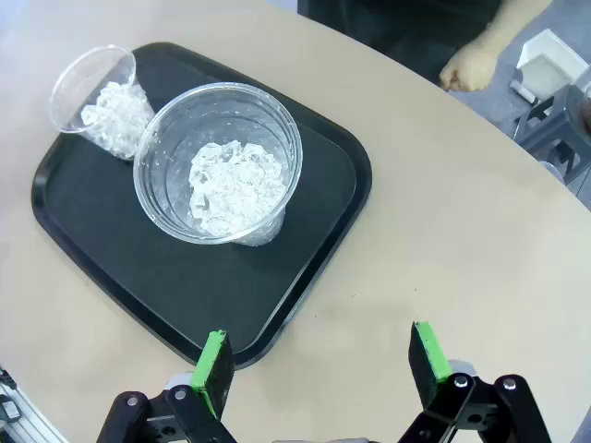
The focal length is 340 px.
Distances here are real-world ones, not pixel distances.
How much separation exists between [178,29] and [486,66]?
0.445 m

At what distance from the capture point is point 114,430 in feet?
0.261

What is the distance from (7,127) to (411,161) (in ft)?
2.016

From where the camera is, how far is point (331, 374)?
0.276 m

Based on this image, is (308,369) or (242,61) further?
(242,61)

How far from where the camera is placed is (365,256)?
0.963 feet

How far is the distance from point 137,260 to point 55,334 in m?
0.151

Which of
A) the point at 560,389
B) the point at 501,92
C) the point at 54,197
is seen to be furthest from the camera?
the point at 501,92

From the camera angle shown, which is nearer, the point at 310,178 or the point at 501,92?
the point at 310,178

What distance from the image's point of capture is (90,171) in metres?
0.347

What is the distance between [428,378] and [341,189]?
222 mm

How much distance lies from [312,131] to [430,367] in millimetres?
263

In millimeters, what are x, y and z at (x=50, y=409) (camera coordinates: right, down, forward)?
(-296, 220, 299)

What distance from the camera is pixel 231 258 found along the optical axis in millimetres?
305

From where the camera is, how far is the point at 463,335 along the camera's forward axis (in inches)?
10.57

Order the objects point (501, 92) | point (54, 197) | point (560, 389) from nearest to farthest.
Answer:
point (560, 389)
point (54, 197)
point (501, 92)

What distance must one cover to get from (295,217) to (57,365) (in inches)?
12.87

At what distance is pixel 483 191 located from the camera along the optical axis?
0.957 ft

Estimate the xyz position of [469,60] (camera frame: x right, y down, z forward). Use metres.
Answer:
(0.270, -0.257, 0.407)

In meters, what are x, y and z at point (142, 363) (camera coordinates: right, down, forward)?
(-0.146, 0.130, 0.297)

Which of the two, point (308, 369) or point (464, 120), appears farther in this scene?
point (464, 120)

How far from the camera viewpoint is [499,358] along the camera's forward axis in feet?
0.850

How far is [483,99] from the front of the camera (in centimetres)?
109.3
